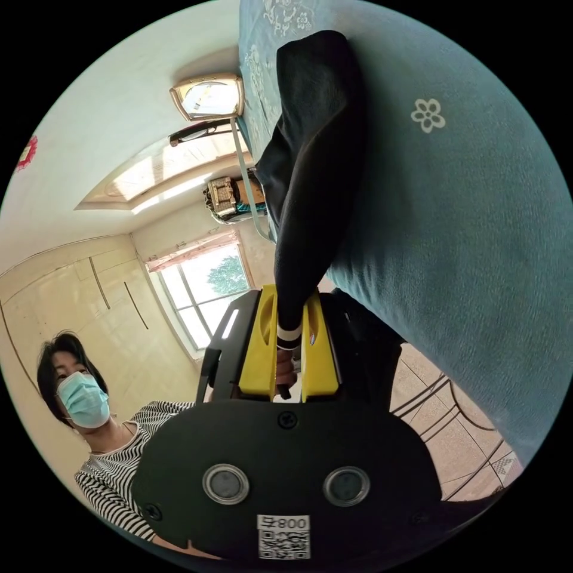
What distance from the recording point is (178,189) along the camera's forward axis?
2249 millimetres

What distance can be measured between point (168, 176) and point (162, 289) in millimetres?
3493

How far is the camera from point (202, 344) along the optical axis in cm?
526.7

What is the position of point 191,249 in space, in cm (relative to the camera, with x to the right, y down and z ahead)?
(-242.8, -101.7, 367.9)

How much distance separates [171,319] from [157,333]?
69.4 cm

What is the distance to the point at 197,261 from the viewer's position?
4051 millimetres

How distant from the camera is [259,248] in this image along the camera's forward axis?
13.413ft

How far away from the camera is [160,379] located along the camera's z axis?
3185 mm

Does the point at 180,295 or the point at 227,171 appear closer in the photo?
the point at 227,171

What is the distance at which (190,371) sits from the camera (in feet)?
15.18

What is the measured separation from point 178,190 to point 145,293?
2981 mm

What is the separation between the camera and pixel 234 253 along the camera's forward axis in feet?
13.49

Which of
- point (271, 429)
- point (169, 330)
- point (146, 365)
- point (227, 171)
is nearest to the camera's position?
point (271, 429)

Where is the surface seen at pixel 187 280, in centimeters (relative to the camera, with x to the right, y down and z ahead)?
(-289.9, -28.5, 425.0)

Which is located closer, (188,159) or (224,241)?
(188,159)

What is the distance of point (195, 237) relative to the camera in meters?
3.60

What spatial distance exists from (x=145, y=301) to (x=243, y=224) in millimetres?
3331

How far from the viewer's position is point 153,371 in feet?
10.08

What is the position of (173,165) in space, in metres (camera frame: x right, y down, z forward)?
(-1.571, -1.713, 1.570)

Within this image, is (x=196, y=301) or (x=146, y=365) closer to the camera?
(x=146, y=365)

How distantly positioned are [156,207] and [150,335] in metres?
3.15

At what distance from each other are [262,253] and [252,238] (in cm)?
47.1

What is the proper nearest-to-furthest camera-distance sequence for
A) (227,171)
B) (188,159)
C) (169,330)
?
(188,159), (227,171), (169,330)
